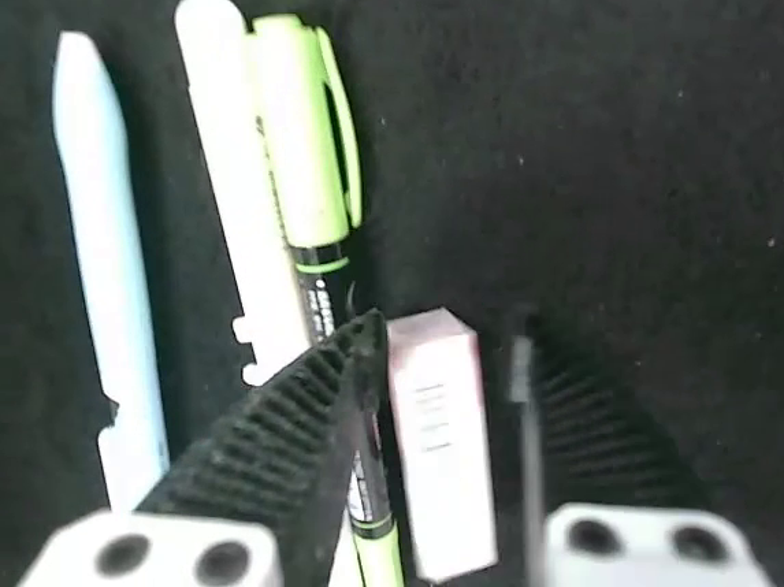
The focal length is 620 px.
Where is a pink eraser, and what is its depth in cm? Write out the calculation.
Position in the image: (435, 392)
Edges: (400, 449), (485, 441)
Size in pixels = √((485 − 400)² + (449 − 441)²) = 85 px
Physical size ≈ 2.0 cm
Distance from the camera = focal length × physical size ÷ size in pixels = 620 × 2.0 ÷ 85 = 14.6 cm
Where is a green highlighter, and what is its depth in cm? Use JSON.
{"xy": [293, 56], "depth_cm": 11.5}
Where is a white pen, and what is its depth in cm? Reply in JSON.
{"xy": [89, 125], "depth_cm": 12.1}
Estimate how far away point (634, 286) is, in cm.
14.0
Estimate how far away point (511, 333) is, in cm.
14.3
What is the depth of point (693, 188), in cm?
13.3
